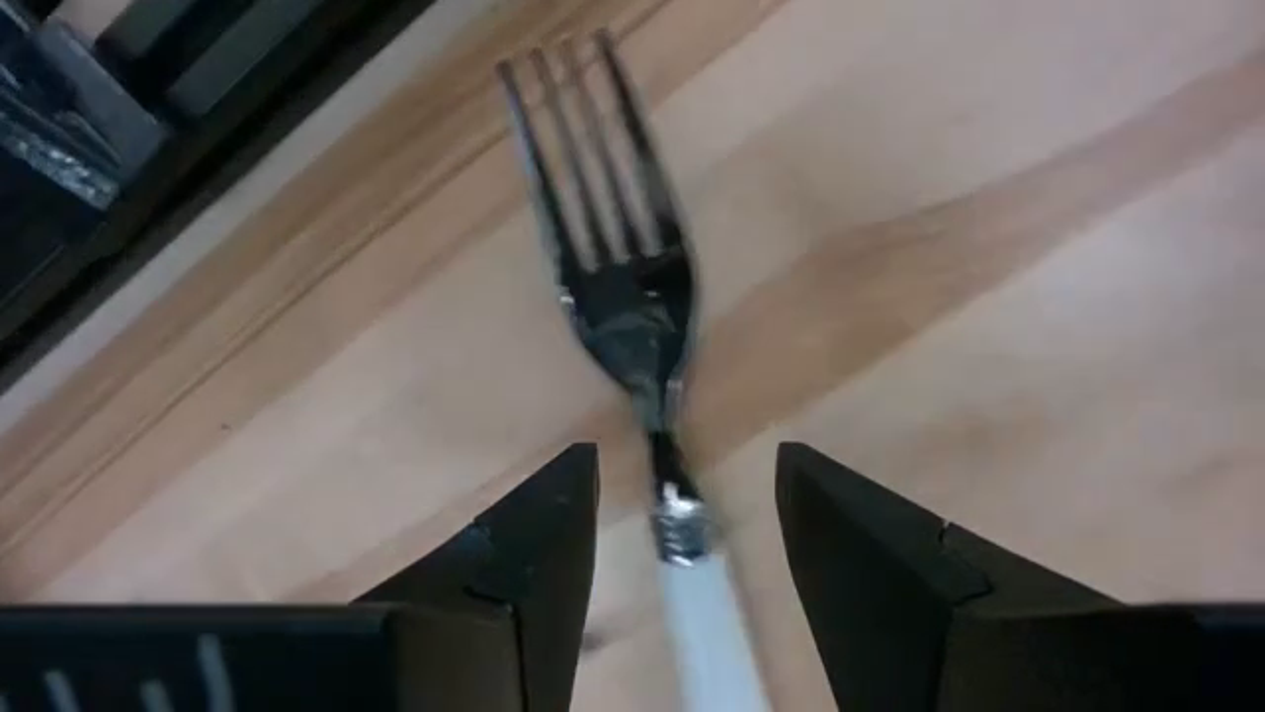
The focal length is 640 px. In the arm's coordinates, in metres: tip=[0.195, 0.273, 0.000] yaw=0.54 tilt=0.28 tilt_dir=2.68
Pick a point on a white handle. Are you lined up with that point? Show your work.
White handle: pixel (696, 639)
Spot straight below the gripper: (697, 467)
Gap right in the image: about 0.000 m
Gap up in the image: about -0.031 m
Image right, in the arm's axes = (cos(yaw), sin(yaw)) = (cos(0.54), sin(0.54)) = (0.858, 0.514)
Image up, in the arm's axes = (-sin(yaw), cos(yaw)) = (-0.514, 0.858)
Move = gap right * image right + gap up * image up = 0.000 * (0.858, 0.514) + (-0.031) * (-0.514, 0.858) = (0.016, -0.027) m
Target = tip + move = (0.195, 0.273) + (0.016, -0.027) = (0.211, 0.246) m
Distance to move = sqrt(0.016^2 + (-0.027)^2) = 0.031 m
Lined up (within 0.02 m)? 0.031 >= 0.02, so no
